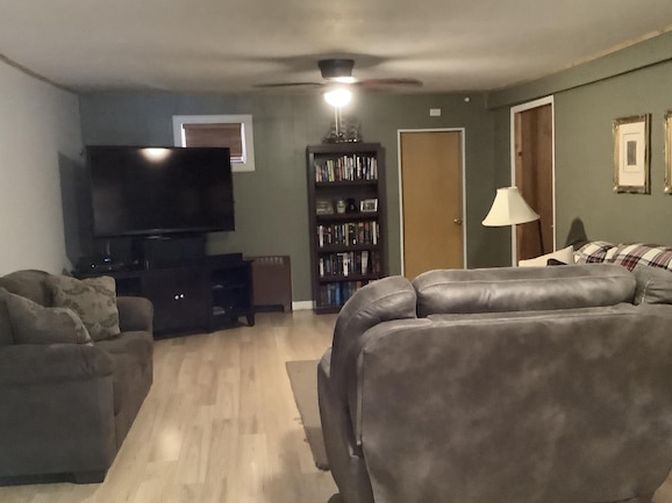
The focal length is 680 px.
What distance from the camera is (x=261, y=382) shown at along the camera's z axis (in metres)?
4.77

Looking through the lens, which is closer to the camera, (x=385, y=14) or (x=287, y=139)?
(x=385, y=14)

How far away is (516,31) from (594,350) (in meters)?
2.64

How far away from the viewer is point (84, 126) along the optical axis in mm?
6775

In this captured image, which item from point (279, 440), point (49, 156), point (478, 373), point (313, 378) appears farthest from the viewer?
point (49, 156)

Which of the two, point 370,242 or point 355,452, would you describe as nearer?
point 355,452

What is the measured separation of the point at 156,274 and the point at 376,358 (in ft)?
13.6

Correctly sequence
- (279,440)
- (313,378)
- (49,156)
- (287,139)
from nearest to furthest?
(279,440) → (313,378) → (49,156) → (287,139)

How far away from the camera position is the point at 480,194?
298 inches

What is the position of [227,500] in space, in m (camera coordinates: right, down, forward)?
(-0.49, 1.11, 3.03)

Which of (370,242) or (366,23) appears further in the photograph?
(370,242)

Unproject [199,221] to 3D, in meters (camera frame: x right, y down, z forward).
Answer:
(-1.30, -0.29, 6.46)

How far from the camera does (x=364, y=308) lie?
91.3 inches

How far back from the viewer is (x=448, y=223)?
763cm

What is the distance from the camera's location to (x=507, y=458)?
241cm

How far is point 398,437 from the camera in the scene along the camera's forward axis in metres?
2.32

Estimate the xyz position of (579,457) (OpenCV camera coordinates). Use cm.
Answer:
(88, 75, 245)

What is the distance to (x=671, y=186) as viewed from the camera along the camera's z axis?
446 centimetres

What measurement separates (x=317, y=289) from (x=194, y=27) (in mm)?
3709

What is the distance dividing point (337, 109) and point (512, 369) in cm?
528

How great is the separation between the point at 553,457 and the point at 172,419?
244cm

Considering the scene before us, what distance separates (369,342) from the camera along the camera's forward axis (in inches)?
87.5

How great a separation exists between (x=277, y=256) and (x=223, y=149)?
1357 millimetres
